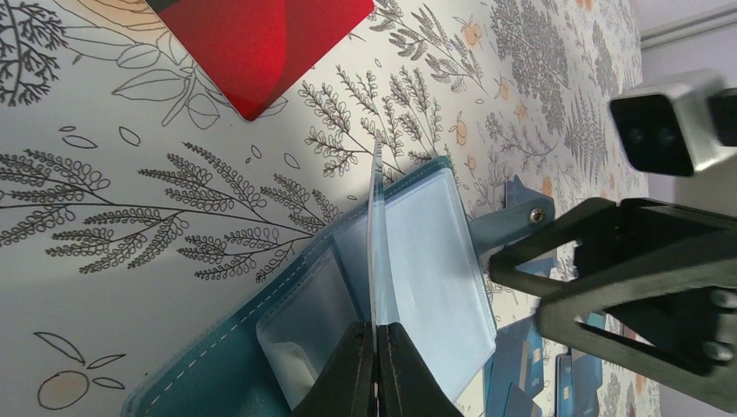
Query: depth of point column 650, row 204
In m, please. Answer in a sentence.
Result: Measured from the camera, point column 650, row 204 is 0.206 m away.
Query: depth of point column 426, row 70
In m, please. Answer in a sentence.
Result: Measured from the camera, point column 426, row 70 is 0.186 m away.
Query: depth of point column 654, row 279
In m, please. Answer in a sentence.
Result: Measured from the camera, point column 654, row 279 is 0.139 m away.
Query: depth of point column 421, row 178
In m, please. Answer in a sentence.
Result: Measured from the camera, point column 421, row 178 is 0.165 m away.
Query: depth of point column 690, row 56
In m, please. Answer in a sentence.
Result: Measured from the camera, point column 690, row 56 is 0.680 m away.
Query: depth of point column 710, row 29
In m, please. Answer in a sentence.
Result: Measured from the camera, point column 710, row 29 is 0.659 m away.
